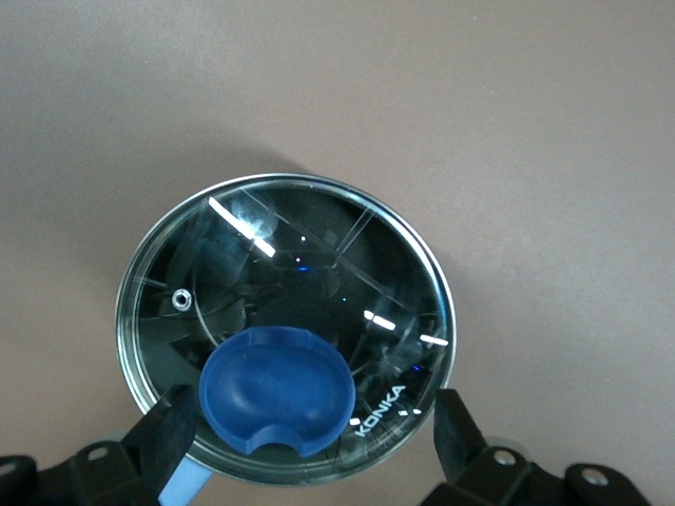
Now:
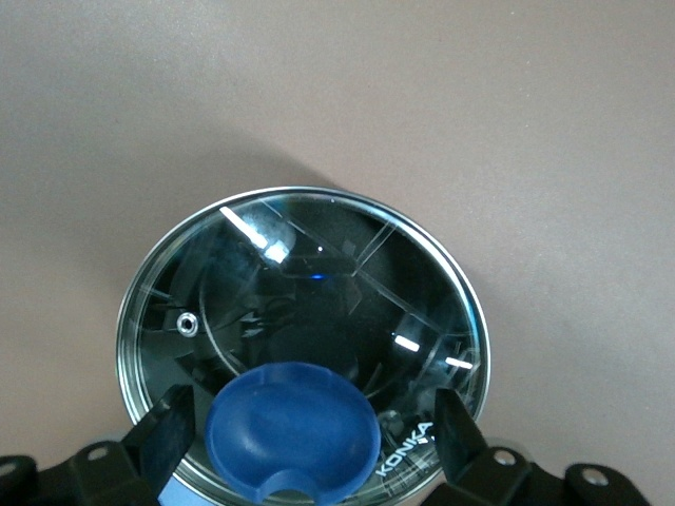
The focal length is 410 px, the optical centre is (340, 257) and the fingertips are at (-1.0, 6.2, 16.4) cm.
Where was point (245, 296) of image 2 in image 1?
[237, 285]
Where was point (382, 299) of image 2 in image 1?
[360, 283]
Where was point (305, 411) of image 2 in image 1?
[288, 370]
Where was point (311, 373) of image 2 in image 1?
[294, 335]
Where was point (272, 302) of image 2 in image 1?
[262, 289]
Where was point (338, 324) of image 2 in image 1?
[320, 304]
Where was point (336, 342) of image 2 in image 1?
[319, 321]
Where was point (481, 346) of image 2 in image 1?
[447, 317]
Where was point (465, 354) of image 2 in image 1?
[439, 332]
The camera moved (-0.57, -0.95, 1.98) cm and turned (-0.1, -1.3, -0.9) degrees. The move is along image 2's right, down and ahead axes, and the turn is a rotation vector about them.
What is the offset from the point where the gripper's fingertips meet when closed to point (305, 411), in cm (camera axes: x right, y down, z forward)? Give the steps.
In image 1: (288, 370)
Lens distortion: small
Without the rotation = (288, 370) rotated by (0.1, 1.3, 0.9) degrees = (296, 368)
Disparity in y = 368 - 411 = -43 px
Pixels from centre = 368 - 257 = 111 px
Depth = (focal length × move down - pixels from centre × move ahead) / disparity = (410 × (-0.95) - 111 × 1.98) / (-43) = (-389.5 - 219.78) / (-43) = -609.28 / (-43) = 14.2 cm
Right of the camera = (x - centre x) × depth / focal length = (305 - 340) × 14.2 / 410 = -1.2 cm
Down from the camera = (y - centre y) × depth / focal length = (411 - 257) × 14.2 / 410 = 5.3 cm
Offset = (right, down, depth) - fingertips = (-1.2, 5.3, 14.2) - (-1.0, 6.2, 16.4) = (-0.2, -0.9, -2.2) cm
Between the fingers? maybe
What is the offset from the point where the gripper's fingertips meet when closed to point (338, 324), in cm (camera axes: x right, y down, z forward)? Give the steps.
In image 1: (320, 304)
Lens distortion: small
Without the rotation = (320, 304) rotated by (0.1, 1.3, 0.9) degrees = (329, 303)
Disparity in y = 303 - 324 = -21 px
Pixels from centre = 303 - 257 = 46 px
Depth = (focal length × move down - pixels from centre × move ahead) / disparity = (410 × (-0.95) - 46 × 1.98) / (-21) = (-389.5 - 91.08) / (-21) = -480.58 / (-21) = 22.9 cm
Right of the camera = (x - centre x) × depth / focal length = (338 - 340) × 22.9 / 410 = -0.1 cm
Down from the camera = (y - centre y) × depth / focal length = (324 - 257) × 22.9 / 410 = 3.7 cm
Offset = (right, down, depth) - fingertips = (-0.1, 3.7, 22.9) - (-1.0, 6.2, 16.4) = (0.9, -2.5, 6.5) cm
Between the fingers? no
